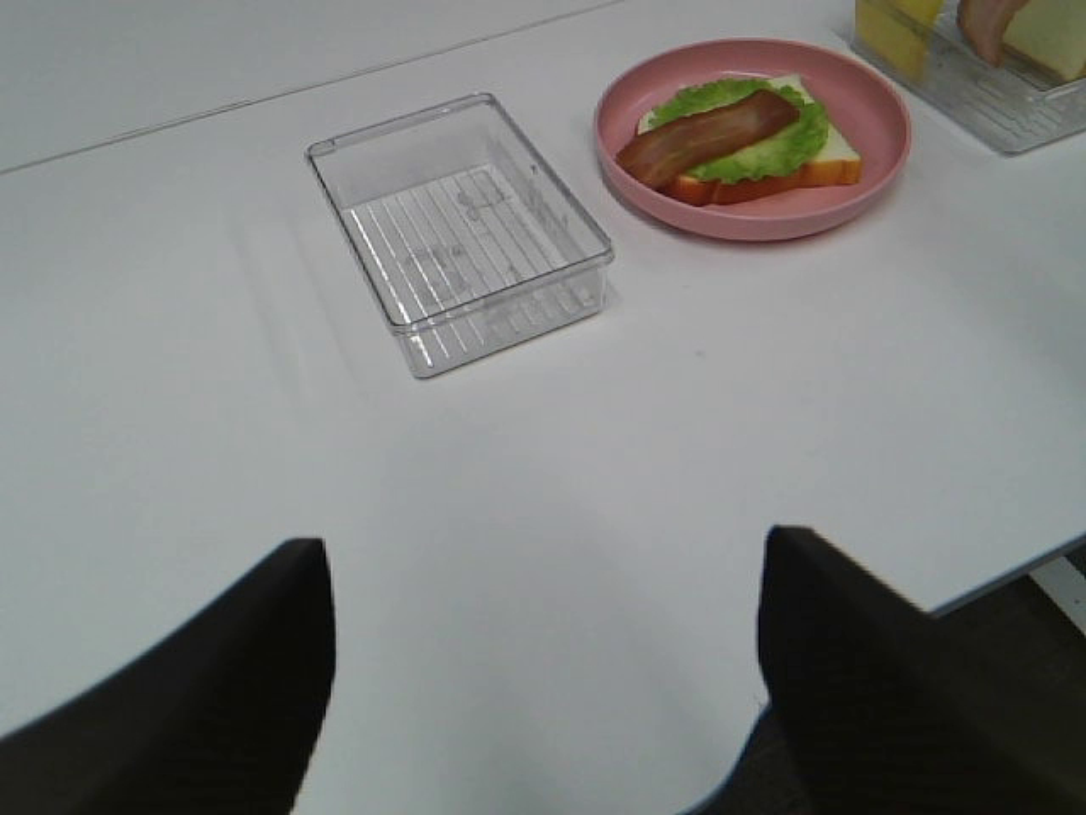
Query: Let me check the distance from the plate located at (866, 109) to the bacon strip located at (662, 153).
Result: Approx. 0.159 meters
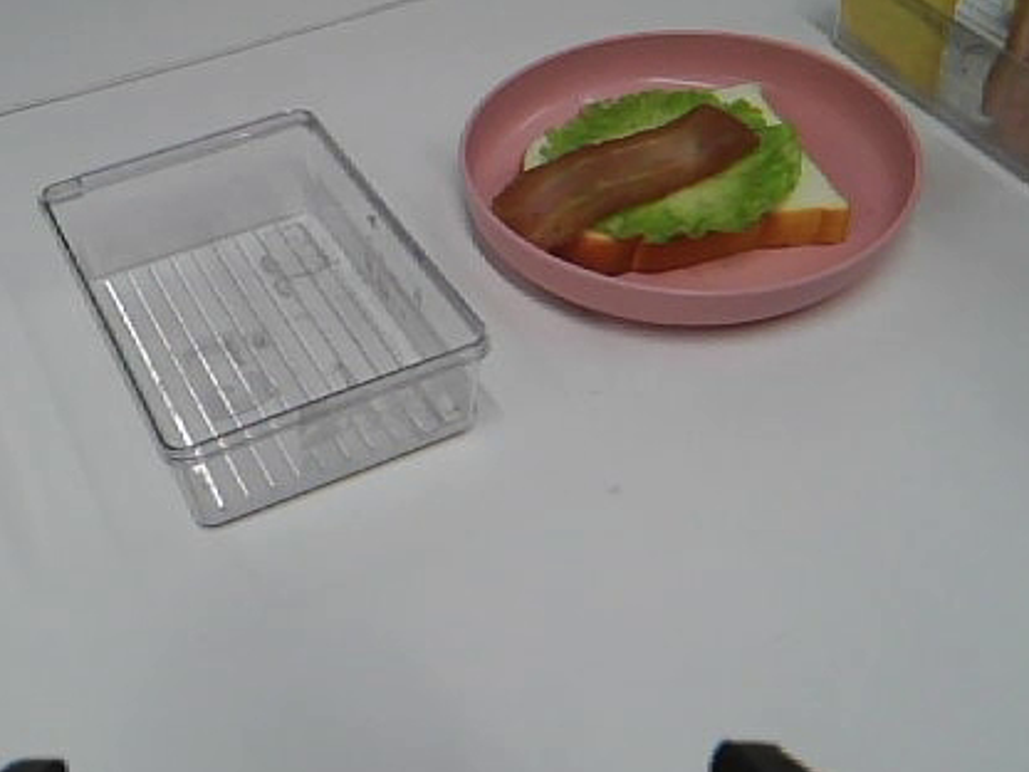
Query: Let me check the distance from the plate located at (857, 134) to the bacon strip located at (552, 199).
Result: Approx. 0.161 meters
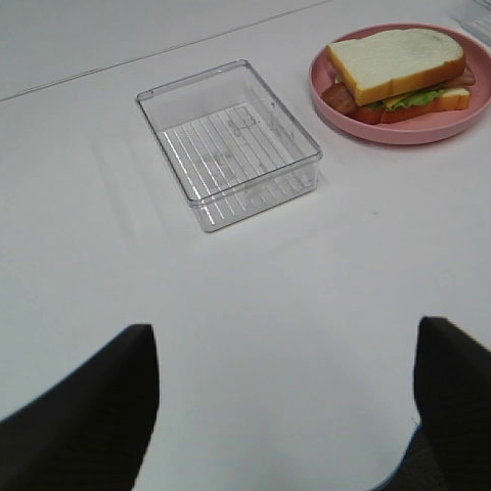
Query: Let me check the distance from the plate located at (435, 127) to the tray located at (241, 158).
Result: Approx. 0.210 meters
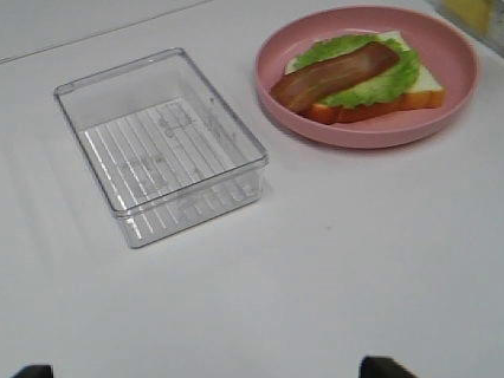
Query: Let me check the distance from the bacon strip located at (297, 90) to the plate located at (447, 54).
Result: Approx. 0.163 meters
